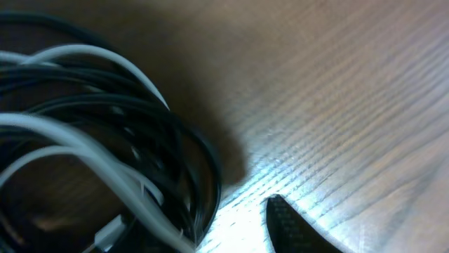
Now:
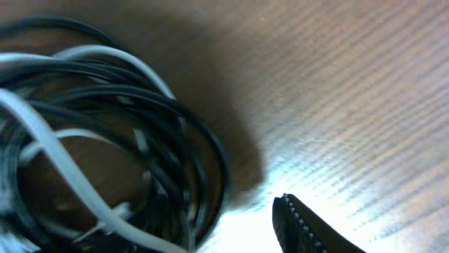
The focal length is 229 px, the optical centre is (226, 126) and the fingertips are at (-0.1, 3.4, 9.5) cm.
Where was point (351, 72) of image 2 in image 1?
[316, 63]
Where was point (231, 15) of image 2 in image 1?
[192, 1]
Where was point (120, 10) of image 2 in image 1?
out of view
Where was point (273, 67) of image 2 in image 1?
[238, 56]
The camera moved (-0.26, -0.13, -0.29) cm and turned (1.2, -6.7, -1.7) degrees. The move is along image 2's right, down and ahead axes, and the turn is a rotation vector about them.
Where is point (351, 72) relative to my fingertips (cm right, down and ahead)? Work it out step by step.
Match in image 1: (316, 63)
Lens distortion: small
Without the rotation = (316, 63) rotated by (-1.2, 6.7, 1.7) degrees = (350, 68)
Shift in y = 68 - 72 = -4 px, too small to triangulate
Estimated depth ≈ 10.9 cm
Right of the camera = (x - centre x) * depth / focal length = (351 - 226) * 10.9 / 229 = 5.9 cm
Down from the camera = (y - centre y) * depth / focal length = (72 - 126) * 10.9 / 229 = -2.6 cm
From the fingertips = (right, down, depth) - fingertips = (5.9, -2.6, 10.9) - (-0.1, 3.4, 9.5) = (6.0, -6.0, 1.4) cm
Is that point where the fingertips would close? no
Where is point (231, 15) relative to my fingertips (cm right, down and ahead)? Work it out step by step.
Match in image 1: (192, 1)
Lens distortion: small
Without the rotation = (192, 1) rotated by (-1.2, 6.7, 1.7) degrees = (223, 8)
Shift in x = 223 - 231 = -8 px, too small to triangulate
Estimated depth ≈ 10.2 cm
Right of the camera = (x - centre x) * depth / focal length = (231 - 226) * 10.2 / 229 = 0.2 cm
Down from the camera = (y - centre y) * depth / focal length = (15 - 126) * 10.2 / 229 = -4.9 cm
From the fingertips = (right, down, depth) - fingertips = (0.2, -4.9, 10.2) - (-0.1, 3.4, 9.5) = (0.3, -8.3, 0.7) cm
Is that point where the fingertips would close? no
